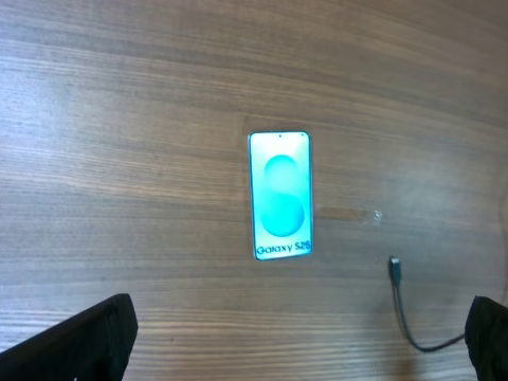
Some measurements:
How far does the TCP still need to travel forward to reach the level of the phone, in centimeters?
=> 28.3 centimeters
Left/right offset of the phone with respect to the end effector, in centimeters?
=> 2.9 centimeters left
